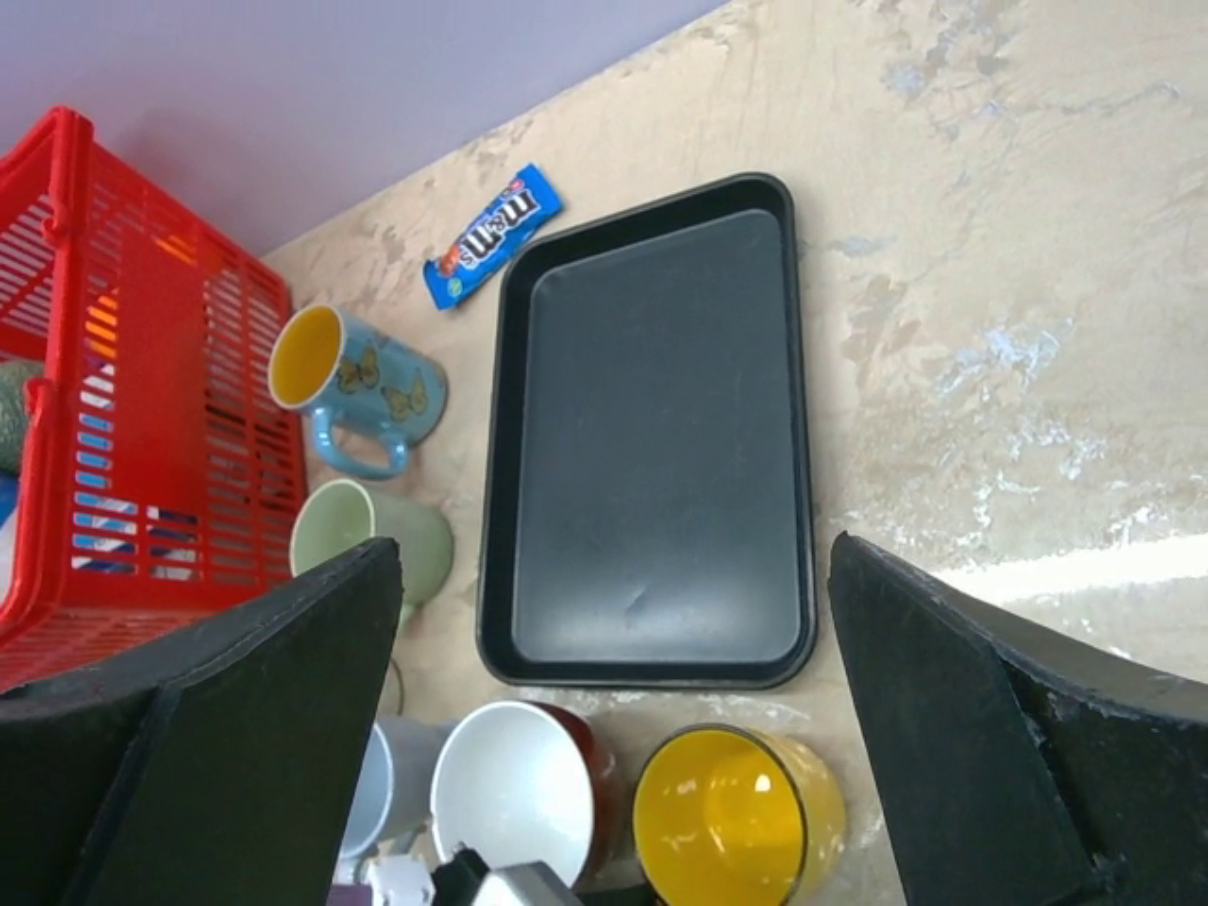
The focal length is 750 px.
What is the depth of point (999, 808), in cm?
8.2
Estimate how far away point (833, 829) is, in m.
0.364
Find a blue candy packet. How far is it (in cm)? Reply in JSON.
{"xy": [493, 234], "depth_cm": 62.9}
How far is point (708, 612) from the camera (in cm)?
46.5
